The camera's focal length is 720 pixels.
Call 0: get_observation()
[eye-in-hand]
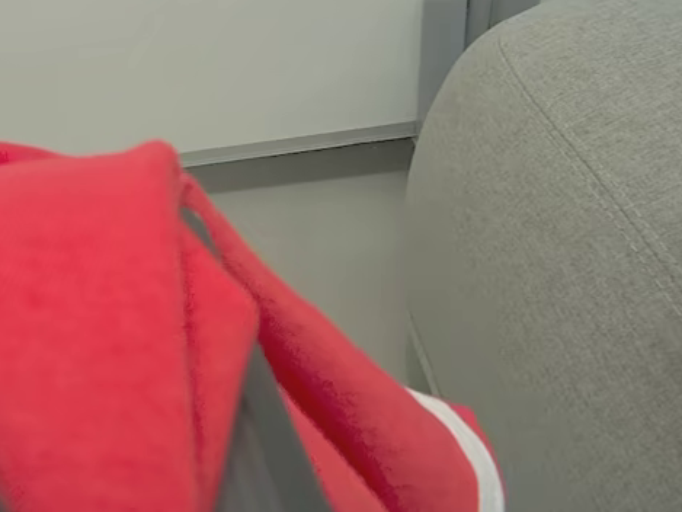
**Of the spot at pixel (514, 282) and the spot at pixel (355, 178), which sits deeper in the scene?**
The spot at pixel (355, 178)

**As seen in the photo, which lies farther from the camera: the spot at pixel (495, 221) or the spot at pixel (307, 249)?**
The spot at pixel (307, 249)

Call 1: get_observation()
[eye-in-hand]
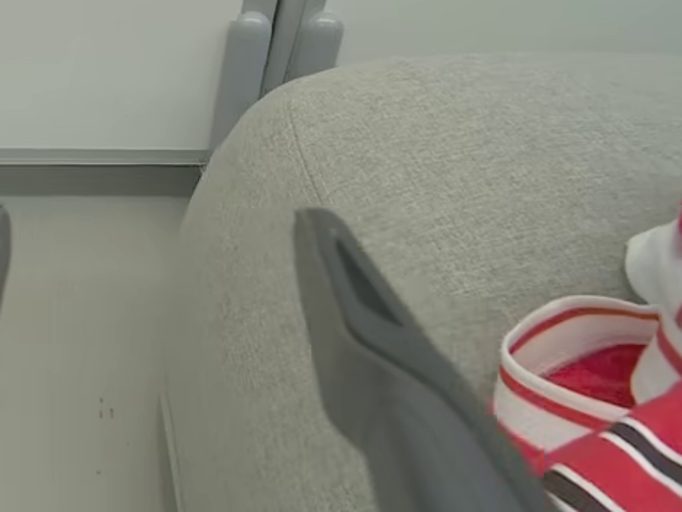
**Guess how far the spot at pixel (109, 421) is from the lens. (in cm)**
Approx. 56.7cm

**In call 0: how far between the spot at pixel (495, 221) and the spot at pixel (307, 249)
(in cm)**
Approx. 40.0cm

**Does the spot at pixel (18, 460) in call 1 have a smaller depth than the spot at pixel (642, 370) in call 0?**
No

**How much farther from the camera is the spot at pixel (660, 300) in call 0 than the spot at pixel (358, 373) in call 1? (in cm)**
21.9cm

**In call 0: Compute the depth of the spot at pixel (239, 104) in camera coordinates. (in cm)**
Approx. 74.6cm

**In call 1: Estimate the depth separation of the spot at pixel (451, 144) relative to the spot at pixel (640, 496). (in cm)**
Approx. 16.1cm

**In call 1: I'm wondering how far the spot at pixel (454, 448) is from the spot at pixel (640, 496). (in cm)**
Approx. 11.5cm

